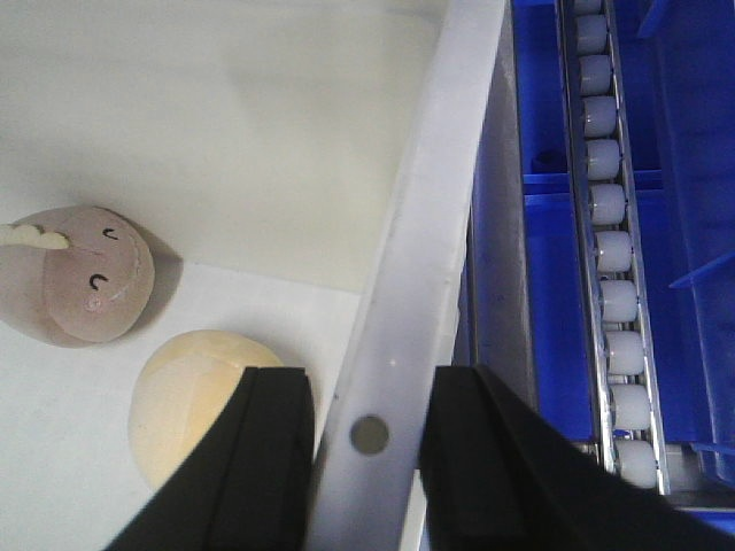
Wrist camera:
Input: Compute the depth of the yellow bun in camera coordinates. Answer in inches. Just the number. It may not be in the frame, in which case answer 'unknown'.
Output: 11.2
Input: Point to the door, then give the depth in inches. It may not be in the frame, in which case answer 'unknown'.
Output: unknown
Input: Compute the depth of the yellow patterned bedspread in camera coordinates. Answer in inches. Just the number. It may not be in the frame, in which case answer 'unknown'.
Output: unknown
